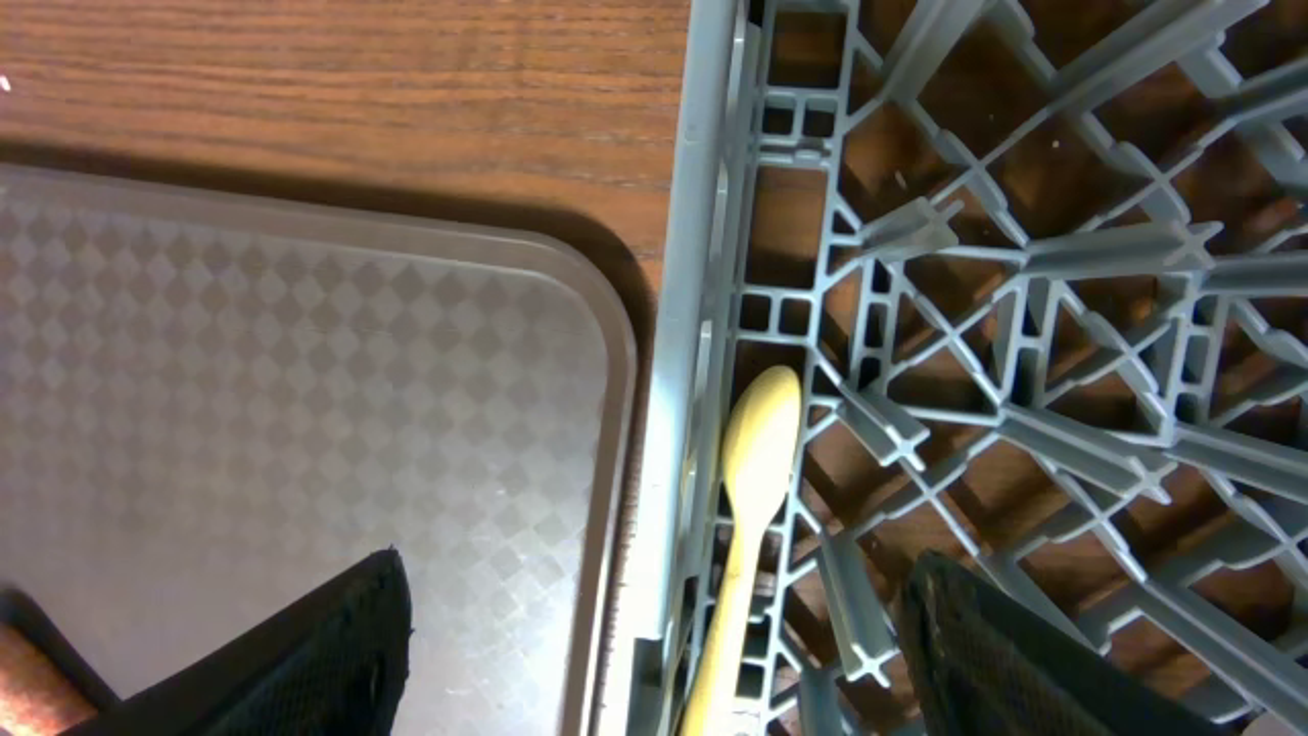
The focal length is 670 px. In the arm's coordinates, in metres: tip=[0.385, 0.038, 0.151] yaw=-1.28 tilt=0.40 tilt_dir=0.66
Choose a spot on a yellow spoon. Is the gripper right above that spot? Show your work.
Yellow spoon: at (761, 438)
Going straight down, the gripper lands at: (688, 497)
Offset right in the picture ≈ 0.017 m
Offset up in the picture ≈ 0.004 m
Picture right, in the arm's axes = (cos(yaw), sin(yaw)) = (cos(-1.28), sin(-1.28)) = (0.287, -0.958)
Picture up, in the arm's axes = (-sin(yaw), cos(yaw)) = (0.958, 0.287)
Move = offset right × picture right + offset up × picture up = 0.017 × (0.287, -0.958) + 0.004 × (0.958, 0.287) = (0.009, -0.015) m
New position = tip + move = (0.385, 0.038) + (0.009, -0.015) = (0.394, 0.023) m
Length of the move = √(0.009² + (-0.015)²) = 0.017 m
Lined up (within 0.02 m)? 0.017 < 0.02, so yes
